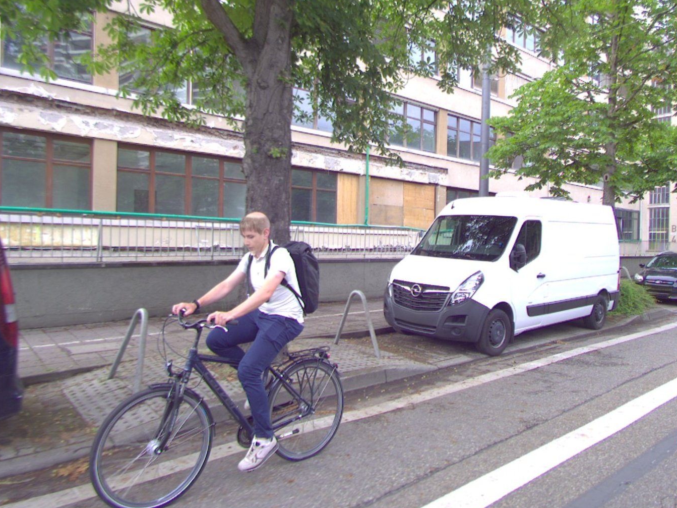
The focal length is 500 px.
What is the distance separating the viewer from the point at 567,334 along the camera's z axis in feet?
29.4

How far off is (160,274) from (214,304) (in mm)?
6191

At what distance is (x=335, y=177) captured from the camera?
76.8 ft

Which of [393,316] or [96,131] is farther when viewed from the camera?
[96,131]

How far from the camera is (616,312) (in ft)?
33.0

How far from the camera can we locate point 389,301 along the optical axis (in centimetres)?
803

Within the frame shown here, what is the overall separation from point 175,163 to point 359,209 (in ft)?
28.0

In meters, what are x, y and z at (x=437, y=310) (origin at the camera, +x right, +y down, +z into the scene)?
(1.47, 0.81, 7.38)

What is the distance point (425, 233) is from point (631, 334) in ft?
13.8

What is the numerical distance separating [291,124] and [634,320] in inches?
357

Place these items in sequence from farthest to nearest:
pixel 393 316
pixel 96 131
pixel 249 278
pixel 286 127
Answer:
pixel 96 131 > pixel 393 316 > pixel 286 127 > pixel 249 278

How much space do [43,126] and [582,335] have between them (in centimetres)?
1616

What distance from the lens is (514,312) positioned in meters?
7.63

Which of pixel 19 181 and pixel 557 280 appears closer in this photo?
pixel 557 280

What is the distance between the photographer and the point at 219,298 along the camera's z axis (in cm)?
351

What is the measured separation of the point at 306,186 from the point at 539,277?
15470mm

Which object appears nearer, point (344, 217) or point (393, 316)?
point (393, 316)

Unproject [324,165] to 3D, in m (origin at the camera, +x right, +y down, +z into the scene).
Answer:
(-0.61, -3.89, 22.72)

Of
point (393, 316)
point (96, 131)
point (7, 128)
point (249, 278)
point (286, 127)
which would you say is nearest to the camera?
point (249, 278)

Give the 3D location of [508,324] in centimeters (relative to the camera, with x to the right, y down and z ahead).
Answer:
(261, 104, 757)

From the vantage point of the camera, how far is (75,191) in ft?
71.5

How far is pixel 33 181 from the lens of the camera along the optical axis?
21100mm

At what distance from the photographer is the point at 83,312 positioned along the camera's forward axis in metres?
8.45
